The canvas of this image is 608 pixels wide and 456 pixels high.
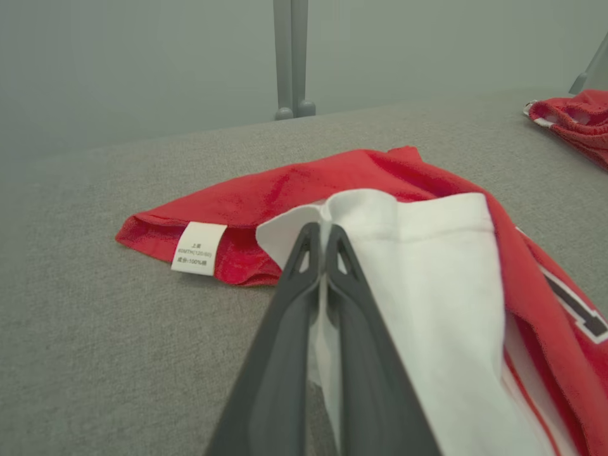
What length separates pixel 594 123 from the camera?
0.292 metres

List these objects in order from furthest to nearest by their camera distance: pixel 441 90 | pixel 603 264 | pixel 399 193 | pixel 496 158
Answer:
1. pixel 441 90
2. pixel 496 158
3. pixel 603 264
4. pixel 399 193

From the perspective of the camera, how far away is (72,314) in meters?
0.166

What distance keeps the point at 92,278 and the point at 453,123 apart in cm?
36.2

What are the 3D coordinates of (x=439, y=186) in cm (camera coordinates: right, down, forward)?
(6.8, -2.1, 15.2)

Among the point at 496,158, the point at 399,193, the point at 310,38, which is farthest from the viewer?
the point at 310,38

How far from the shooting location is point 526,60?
0.764 m

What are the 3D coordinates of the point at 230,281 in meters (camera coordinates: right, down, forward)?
(-0.042, 0.030, 0.178)

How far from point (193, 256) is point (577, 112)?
1.309 ft

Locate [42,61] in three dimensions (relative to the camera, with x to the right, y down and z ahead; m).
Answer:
(-0.392, -0.250, 0.440)

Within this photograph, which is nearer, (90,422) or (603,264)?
(90,422)

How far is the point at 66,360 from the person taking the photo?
0.491 feet

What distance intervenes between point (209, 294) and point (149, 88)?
48.7cm

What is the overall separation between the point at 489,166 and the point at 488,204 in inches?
6.77

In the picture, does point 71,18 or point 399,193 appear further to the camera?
point 71,18

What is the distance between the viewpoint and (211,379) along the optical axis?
0.479 ft

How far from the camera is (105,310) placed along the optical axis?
0.551ft

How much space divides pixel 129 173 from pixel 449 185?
9.68 inches

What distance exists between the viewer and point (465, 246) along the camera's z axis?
0.118 meters

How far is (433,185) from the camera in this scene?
0.153m

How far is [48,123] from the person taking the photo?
0.500 meters

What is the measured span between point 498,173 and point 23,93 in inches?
25.93
